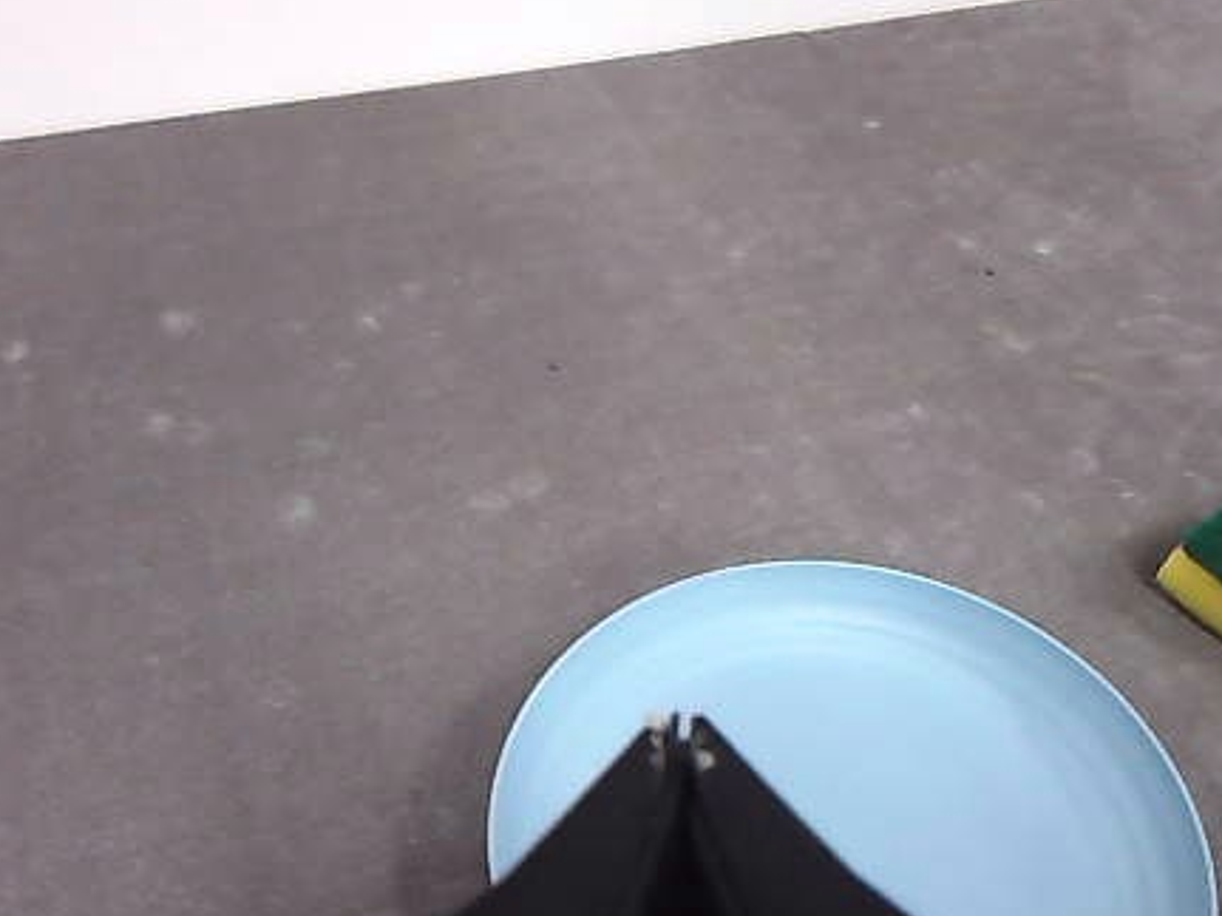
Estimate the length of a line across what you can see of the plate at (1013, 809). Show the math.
Physical size ≈ 20.3 cm
Opposite edges: (533, 686), (1207, 842)
Size in pixels = √((1207 − 533)² + (842 − 686)²) = 692 px
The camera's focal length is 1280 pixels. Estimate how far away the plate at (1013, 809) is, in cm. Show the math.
Depth = focal length × physical size / size in pixels = 1280 × 20.3 / 692 = 37.5 cm
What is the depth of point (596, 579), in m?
0.47
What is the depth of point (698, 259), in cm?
63.3
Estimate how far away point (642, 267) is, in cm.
62.4
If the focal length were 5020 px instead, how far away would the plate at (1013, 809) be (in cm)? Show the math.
Depth = focal length × physical size / size in pixels = 5020 × 20.3 / 692 = 147.3 cm
